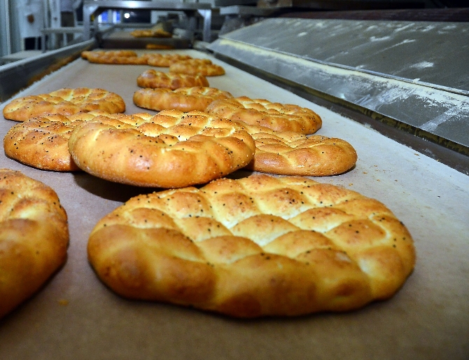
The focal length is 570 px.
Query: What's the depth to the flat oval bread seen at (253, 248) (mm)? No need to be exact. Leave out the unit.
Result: 477
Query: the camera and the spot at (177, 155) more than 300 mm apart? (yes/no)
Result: yes
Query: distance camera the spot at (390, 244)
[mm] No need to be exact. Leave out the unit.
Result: 503
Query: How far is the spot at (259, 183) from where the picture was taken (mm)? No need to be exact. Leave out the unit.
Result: 588
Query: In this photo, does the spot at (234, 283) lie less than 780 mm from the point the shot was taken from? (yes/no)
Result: yes
